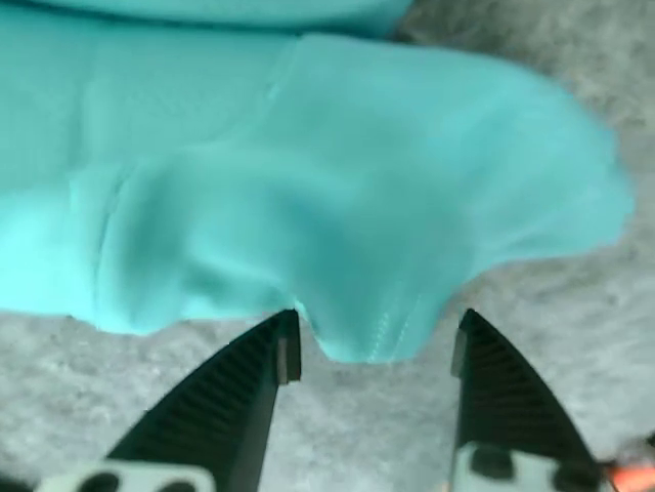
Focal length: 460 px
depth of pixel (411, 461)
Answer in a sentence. It's 17.7 cm away.
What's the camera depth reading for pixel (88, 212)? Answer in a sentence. The camera is 10.0 cm from pixel (88, 212).
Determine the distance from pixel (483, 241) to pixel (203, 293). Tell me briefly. Just about 7.2 cm.
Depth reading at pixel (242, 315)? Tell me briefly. 12.8 cm.
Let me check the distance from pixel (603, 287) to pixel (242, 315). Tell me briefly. 10.7 cm
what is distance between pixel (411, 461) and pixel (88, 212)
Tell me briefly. Roughly 14.5 cm in a straight line.
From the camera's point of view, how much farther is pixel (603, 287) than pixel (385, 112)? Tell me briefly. About 4.5 cm further away.
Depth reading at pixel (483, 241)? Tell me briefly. Looks like 11.3 cm.
